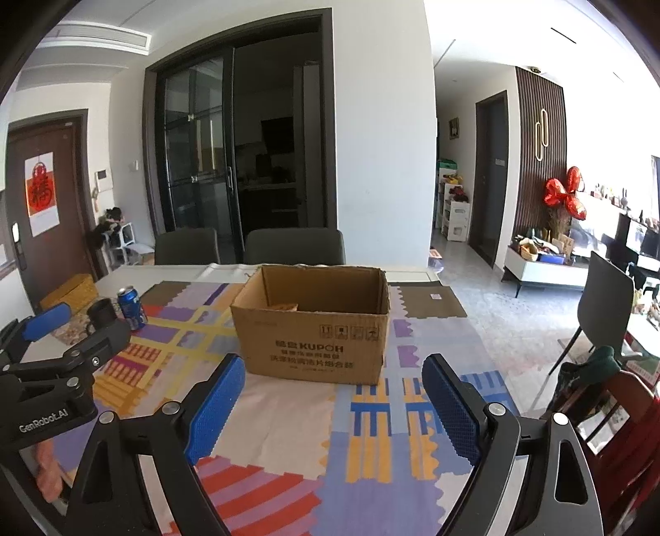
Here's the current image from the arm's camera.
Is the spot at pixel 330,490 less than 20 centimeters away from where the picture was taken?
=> nope
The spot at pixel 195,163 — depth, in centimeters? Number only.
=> 156
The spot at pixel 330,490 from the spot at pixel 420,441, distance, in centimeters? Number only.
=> 14
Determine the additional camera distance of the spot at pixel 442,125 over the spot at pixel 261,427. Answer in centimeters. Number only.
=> 346
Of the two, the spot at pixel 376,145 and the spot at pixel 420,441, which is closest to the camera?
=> spot at pixel 420,441
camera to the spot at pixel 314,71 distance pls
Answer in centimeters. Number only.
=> 122
